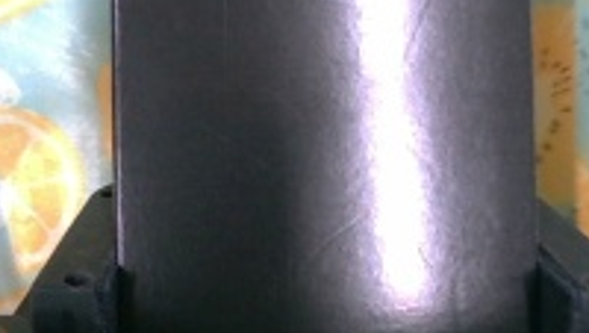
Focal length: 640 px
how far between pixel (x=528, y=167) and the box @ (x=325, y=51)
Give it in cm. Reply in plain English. Close to 3.0 centimetres.
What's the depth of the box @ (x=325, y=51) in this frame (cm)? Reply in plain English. It's 8.1 centimetres away.
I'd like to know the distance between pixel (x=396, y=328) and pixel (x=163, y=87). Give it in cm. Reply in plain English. Approximately 4.2 centimetres.
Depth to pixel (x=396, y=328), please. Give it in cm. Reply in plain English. I'd say 7.9 centimetres.
